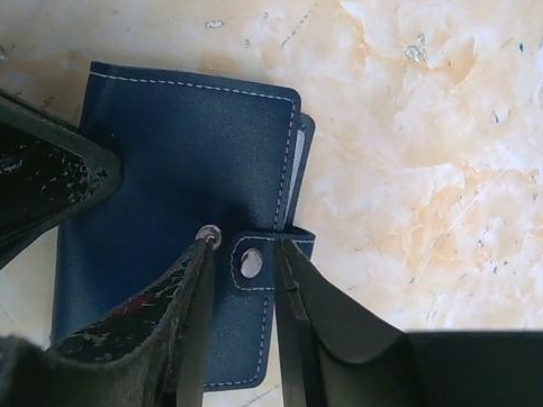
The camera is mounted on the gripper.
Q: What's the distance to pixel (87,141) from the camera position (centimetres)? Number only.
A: 12.7
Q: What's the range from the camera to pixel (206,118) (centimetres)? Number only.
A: 15.0
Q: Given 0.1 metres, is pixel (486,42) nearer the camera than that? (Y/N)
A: N
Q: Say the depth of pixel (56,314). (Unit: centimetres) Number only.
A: 15.7
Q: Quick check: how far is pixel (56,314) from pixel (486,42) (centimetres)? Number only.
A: 20.5
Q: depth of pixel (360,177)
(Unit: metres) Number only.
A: 0.202
